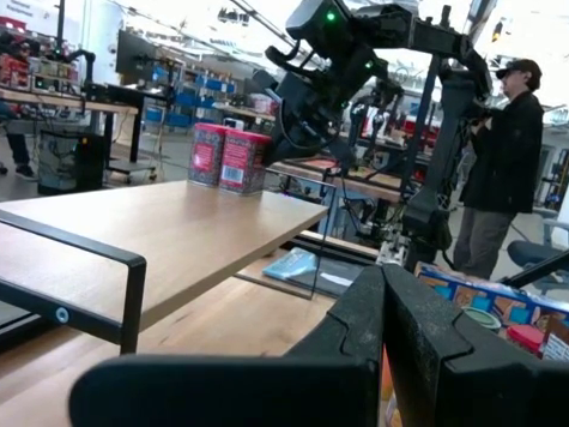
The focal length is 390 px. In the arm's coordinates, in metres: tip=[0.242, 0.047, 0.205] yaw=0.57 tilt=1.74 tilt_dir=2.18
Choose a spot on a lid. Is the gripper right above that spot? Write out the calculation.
Lid: pixel (526, 335)
Spot straight below the gripper: below the picture
Error right in the picture ≈ 0.237 m
Error up in the picture ≈ 0.312 m
Picture right, in the arm's axes = (cos(yaw), sin(yaw)) = (cos(0.57), sin(0.57)) = (0.842, 0.540)
Picture up, in the arm's axes = (-sin(yaw), cos(yaw)) = (-0.540, 0.842)
Move = error right × picture right + error up × picture up = 0.237 × (0.842, 0.540) + 0.312 × (-0.540, 0.842) = (0.031, 0.391) m
Goal = tip + move = (0.242, 0.047) + (0.031, 0.391) = (0.273, 0.438) m
Length of the move = √(0.031² + 0.391²) = 0.392 m
Lined up (within 0.02 m)? 0.392 ≥ 0.02, so no
